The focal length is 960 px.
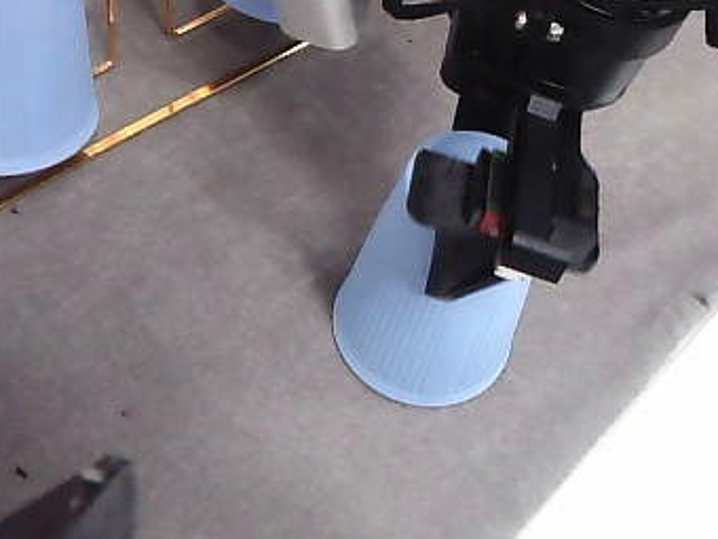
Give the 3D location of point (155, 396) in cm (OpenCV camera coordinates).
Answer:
(-8.4, 5.3, 41.0)

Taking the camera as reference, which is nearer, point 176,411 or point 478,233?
point 478,233

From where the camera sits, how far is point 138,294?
0.434m

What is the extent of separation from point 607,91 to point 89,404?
0.792 ft

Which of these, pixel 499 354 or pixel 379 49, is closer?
pixel 499 354

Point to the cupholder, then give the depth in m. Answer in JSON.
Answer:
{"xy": [178, 106], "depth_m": 0.491}

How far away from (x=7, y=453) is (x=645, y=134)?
0.362 meters

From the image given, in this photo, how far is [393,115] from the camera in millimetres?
511

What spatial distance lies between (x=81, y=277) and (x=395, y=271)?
153 millimetres

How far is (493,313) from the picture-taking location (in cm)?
36.8

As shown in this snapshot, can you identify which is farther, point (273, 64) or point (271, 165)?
point (273, 64)

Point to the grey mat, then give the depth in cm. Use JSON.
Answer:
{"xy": [178, 354], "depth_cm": 42.2}

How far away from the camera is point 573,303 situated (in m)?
0.464

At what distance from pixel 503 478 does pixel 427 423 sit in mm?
40

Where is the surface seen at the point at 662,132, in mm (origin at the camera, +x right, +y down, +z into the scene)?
(173, -79, 535)

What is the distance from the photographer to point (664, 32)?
11.65 inches

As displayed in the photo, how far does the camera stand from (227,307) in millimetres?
436

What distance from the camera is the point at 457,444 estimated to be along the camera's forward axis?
0.417 meters

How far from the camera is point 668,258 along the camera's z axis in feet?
1.595
